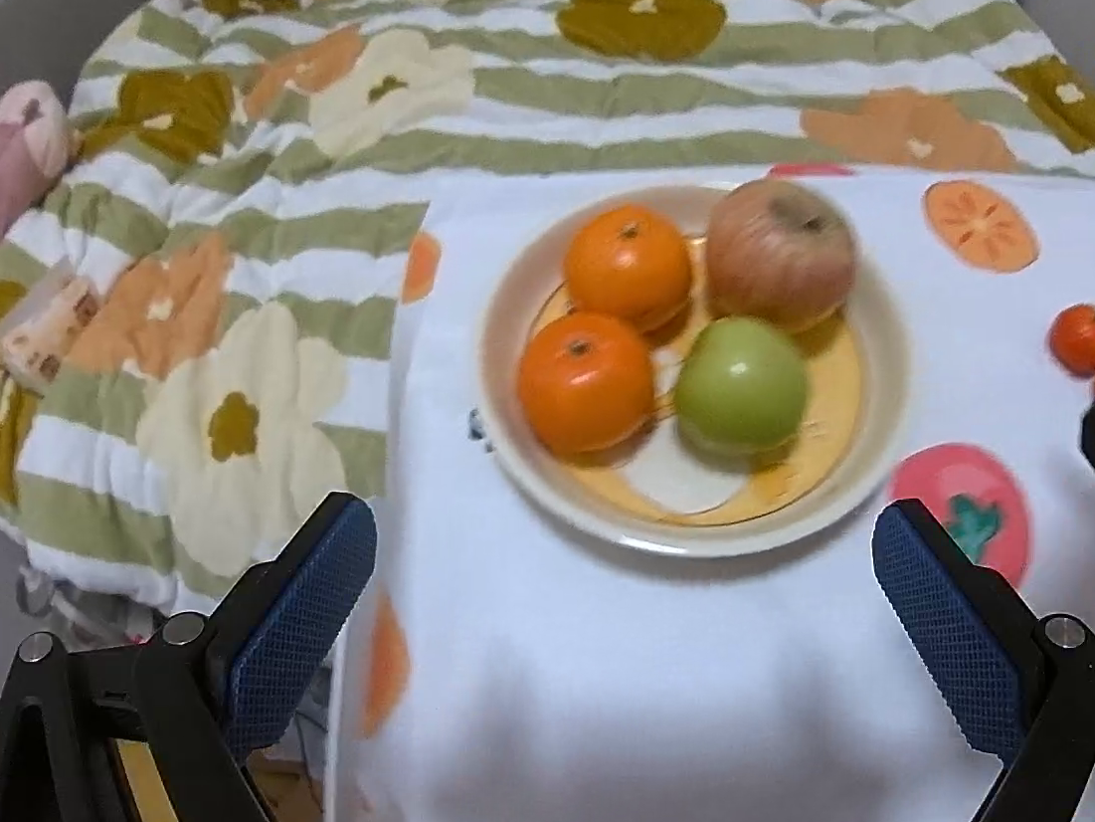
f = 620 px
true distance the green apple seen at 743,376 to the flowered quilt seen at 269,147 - 780 millimetres
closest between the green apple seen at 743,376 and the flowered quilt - the green apple
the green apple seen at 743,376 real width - 52 millimetres
